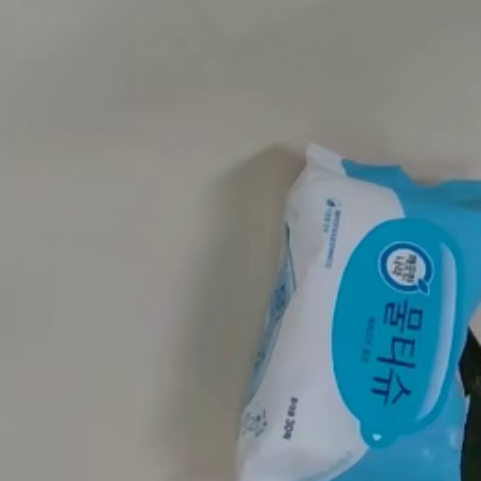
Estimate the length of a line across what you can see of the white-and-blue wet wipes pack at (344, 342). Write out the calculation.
Actual span ≈ 7.0 cm
Opposite edges: (265, 326), (456, 366)
Span in pixels = sqrt((456 - 265)^2 + (366 - 326)^2) = 195 px
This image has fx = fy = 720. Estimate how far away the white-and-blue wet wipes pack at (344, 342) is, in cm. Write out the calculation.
Distance = focal length * actual span / span in pixels = 720 * 7.0 / 195 = 25.8 cm
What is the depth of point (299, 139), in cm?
31.2
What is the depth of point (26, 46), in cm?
29.8
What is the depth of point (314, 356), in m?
0.25
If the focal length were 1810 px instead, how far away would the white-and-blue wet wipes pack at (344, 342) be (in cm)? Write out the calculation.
Distance = focal length * actual span / span in pixels = 1810 * 7.0 / 195 = 65.0 cm
